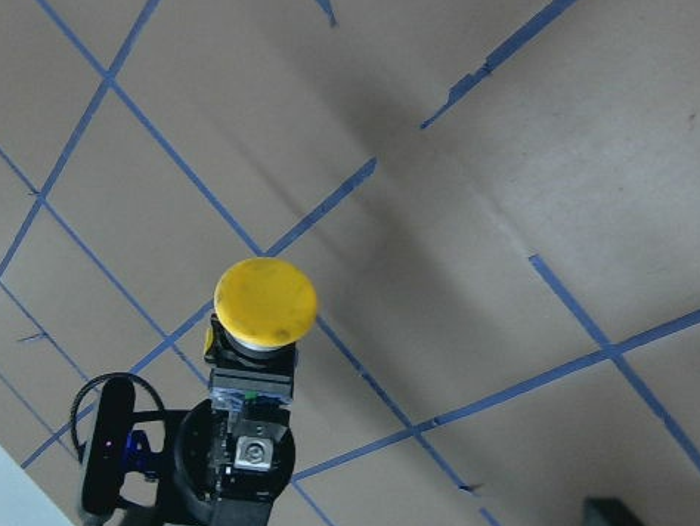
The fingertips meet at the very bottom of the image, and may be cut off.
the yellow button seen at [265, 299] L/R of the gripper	left
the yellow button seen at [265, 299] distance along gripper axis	12.1 in
